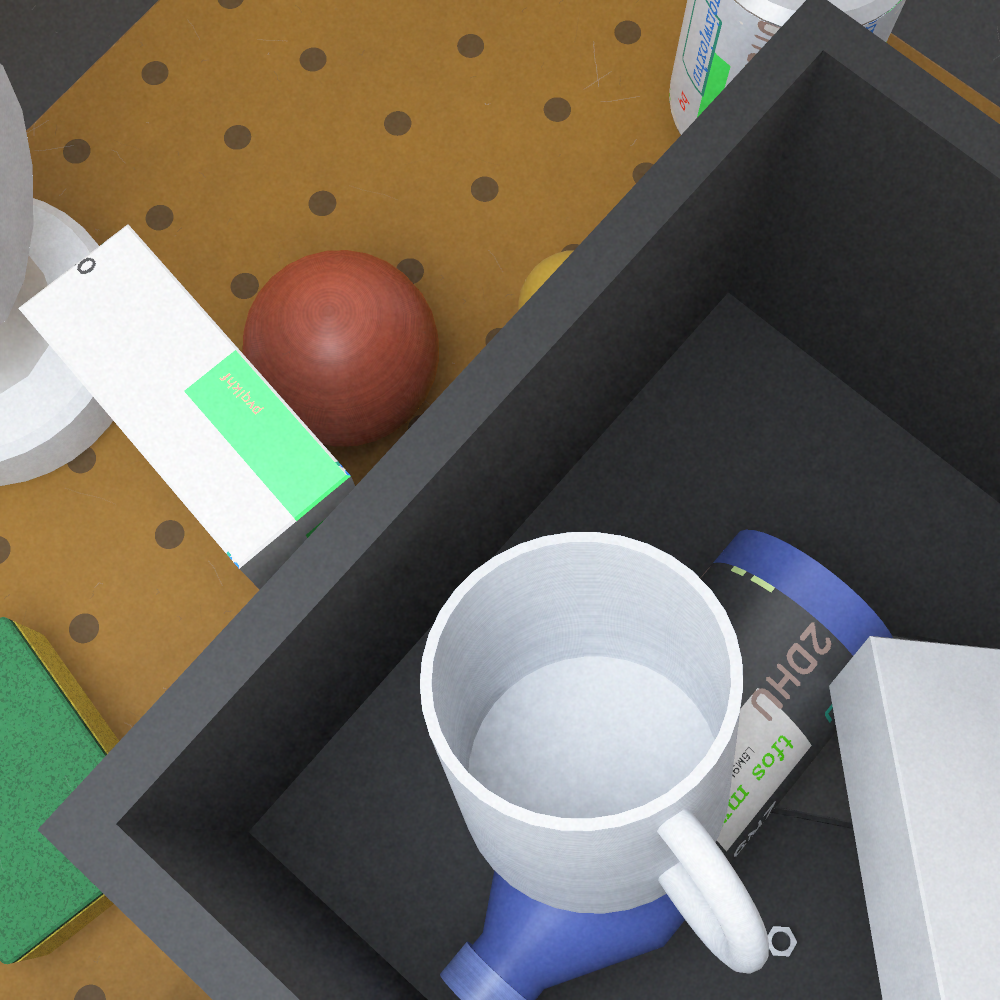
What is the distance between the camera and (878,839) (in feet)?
1.250

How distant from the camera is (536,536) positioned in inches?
20.01

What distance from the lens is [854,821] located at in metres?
0.397

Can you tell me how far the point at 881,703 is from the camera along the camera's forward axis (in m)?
0.389

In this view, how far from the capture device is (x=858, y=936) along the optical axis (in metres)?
0.472

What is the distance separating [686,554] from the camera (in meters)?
0.506

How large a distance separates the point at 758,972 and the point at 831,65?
300mm

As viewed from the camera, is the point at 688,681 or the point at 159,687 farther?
the point at 159,687

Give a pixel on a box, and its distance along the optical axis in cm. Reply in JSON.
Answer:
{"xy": [191, 403], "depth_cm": 35.3}

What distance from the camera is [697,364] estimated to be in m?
0.525

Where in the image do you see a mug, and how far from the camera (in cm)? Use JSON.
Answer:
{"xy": [595, 730], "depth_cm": 41.4}

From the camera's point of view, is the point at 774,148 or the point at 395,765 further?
the point at 395,765

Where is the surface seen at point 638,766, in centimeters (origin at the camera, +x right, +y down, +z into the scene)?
(4.2, 8.0, 40.6)

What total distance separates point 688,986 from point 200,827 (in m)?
0.181

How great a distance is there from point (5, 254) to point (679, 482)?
25.1cm

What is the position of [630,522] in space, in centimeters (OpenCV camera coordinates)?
(4.9, 0.8, 50.9)

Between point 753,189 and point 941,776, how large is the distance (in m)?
0.187

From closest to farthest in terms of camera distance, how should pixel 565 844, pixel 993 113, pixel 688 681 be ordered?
pixel 565 844, pixel 688 681, pixel 993 113

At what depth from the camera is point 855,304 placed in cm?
46.8
